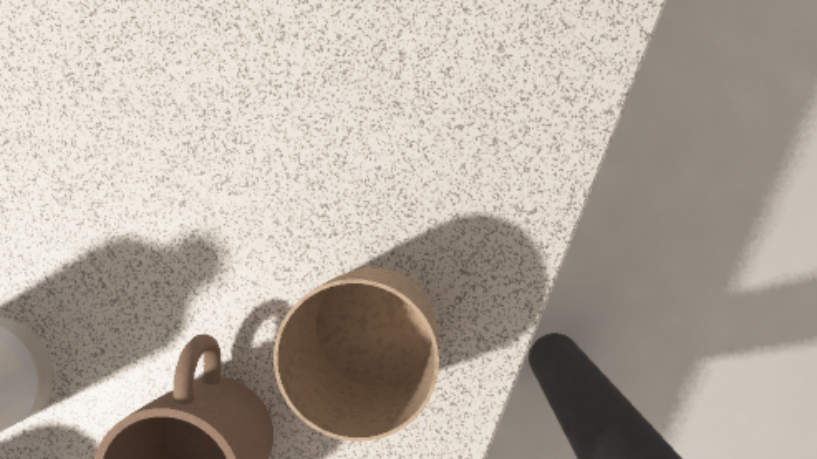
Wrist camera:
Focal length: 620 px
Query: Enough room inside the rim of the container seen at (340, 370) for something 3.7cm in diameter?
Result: yes
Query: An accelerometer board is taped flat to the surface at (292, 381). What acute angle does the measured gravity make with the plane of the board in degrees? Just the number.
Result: 0
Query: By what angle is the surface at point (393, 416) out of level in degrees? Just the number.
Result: 89
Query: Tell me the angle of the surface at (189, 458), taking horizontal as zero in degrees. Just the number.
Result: 0
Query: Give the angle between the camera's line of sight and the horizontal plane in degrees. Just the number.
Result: 86
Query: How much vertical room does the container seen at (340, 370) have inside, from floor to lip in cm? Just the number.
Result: 7.9
